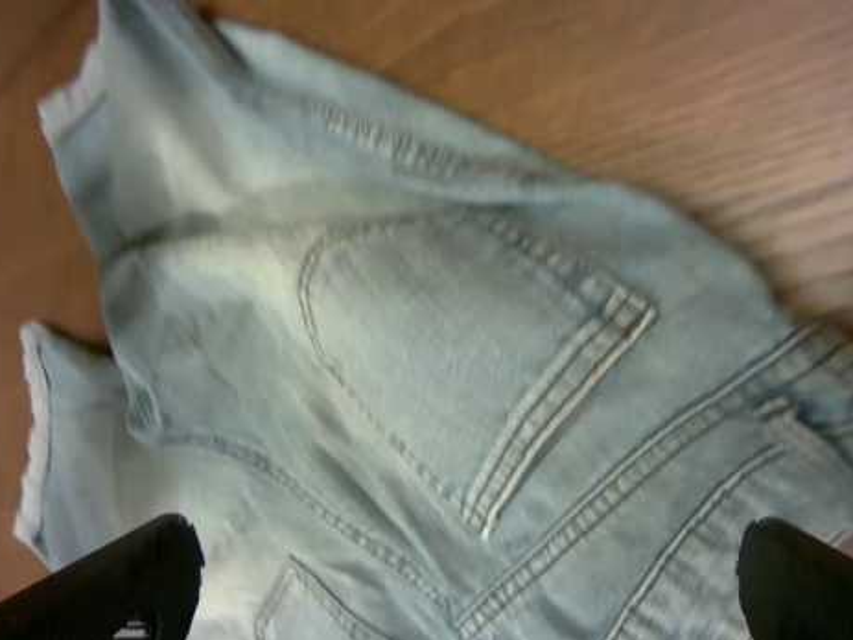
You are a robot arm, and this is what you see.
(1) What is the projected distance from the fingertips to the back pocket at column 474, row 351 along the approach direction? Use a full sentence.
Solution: Ignoring sideways offset, the back pocket at column 474, row 351 is ahead of the fingertips along the tool axis by 14.9 centimetres.
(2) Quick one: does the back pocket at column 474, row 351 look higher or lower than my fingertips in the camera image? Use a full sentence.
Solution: The back pocket at column 474, row 351 is higher in the camera image.
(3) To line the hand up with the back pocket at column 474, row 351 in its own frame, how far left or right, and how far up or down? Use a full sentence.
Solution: The sideways and vertical offset from the gripper's axis to the back pocket at column 474, row 351 is 0.2 centimetres right and 4.0 centimetres down.
